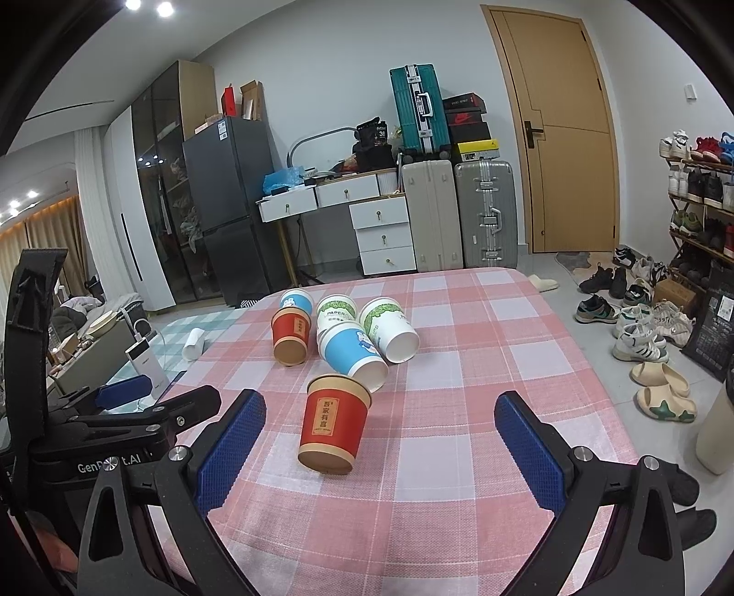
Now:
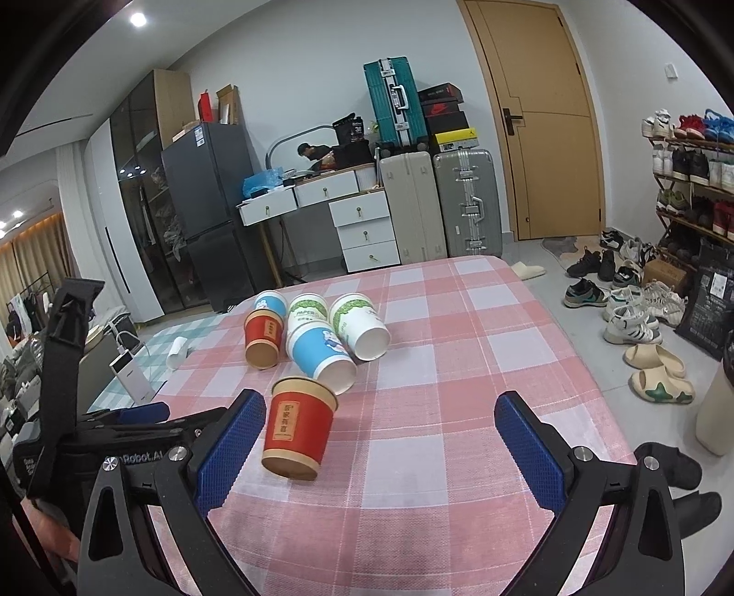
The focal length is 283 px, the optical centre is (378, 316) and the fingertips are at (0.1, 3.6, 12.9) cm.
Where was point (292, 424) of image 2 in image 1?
[332, 420]
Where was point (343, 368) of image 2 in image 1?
[376, 369]
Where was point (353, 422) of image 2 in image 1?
[385, 420]
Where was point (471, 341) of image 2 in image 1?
[494, 349]
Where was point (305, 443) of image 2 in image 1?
[344, 438]
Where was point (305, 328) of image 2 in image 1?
[339, 328]
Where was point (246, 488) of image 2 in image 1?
[278, 482]
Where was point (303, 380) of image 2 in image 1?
[342, 378]
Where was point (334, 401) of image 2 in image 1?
[369, 399]
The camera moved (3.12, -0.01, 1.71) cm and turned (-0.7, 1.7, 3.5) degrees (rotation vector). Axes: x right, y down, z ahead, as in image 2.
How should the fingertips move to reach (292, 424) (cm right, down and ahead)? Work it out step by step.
Same point in image 1: (332, 420)
Lens distortion: too large to triangulate
Depth ≈ 22.2 cm
Right of the camera ≈ -7.4 cm
Down from the camera ≈ 9.4 cm
Offset = (right, down, depth) - fingertips = (-7.4, 9.4, 22.2) - (0.1, 3.6, 12.9) = (-7.5, 5.8, 9.3) cm
If I closed now, would that point be between the fingertips? no
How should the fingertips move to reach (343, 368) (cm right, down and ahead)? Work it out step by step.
Same point in image 1: (376, 369)
Lens distortion: small
Without the rotation = (376, 369) rotated by (0.7, -1.7, -3.5) degrees = (371, 366)
Disparity in x = 371 - 343 = 28 px
Pixels from centre = 371 - 378 = -7 px
Depth = (focal length × move right - pixels from centre × move ahead) / disparity = (283 × 3.12 - (-7) × 1.71) / 28 = (882.96 - (-11.97)) / 28 = 894.93 / 28 = 32.0 cm
Right of the camera ≈ -4.0 cm
Down from the camera ≈ 6.1 cm
Offset = (right, down, depth) - fingertips = (-4.0, 6.1, 32.0) - (0.1, 3.6, 12.9) = (-4.1, 2.5, 19.1) cm
If I closed now, would that point be between the fingertips? no
